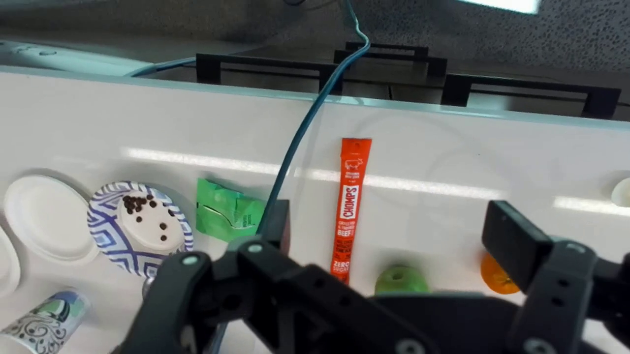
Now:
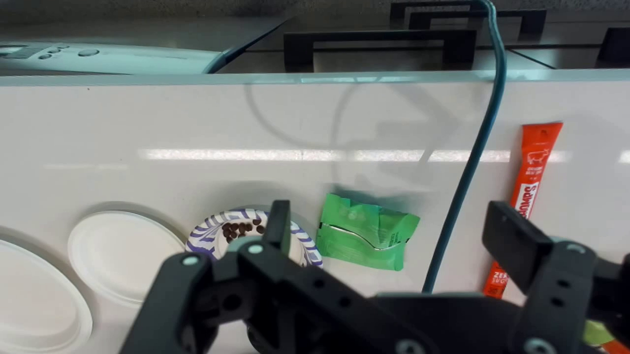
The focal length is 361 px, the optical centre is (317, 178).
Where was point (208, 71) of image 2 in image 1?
[132, 75]
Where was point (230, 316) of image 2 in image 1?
on the gripper
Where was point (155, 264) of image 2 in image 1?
[71, 225]
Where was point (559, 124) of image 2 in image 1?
[369, 139]
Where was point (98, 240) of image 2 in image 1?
[29, 199]
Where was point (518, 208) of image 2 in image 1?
[343, 205]
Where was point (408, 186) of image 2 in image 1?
[263, 179]
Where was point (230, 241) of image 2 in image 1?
[130, 211]
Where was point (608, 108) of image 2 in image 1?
[404, 131]
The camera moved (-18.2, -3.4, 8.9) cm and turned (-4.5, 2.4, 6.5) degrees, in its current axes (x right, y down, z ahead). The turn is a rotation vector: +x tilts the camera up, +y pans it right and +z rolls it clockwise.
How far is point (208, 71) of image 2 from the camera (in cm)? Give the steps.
Match in image 1: (132, 75)
Lens distortion: small
Corrected for the turn = (132, 75) rotated by (4.5, -2.4, -6.5) degrees = (95, 65)
Disparity in x = 95 − 208 = -113 px
Pixels from centre = 95 − 317 = -222 px
Depth = (focal length × move right − pixels from centre × move ahead) / disparity = (361 × (-18.2) − (-222) × 8.9) / (-113) = (-6570.2 − (-1975.8)) / (-113) = -4594.4 / (-113) = 40.7 cm
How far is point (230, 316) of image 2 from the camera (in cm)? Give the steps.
Match in image 1: it moves with the camera, so can't triangulate
Depth by eye ≈ 11.5 cm
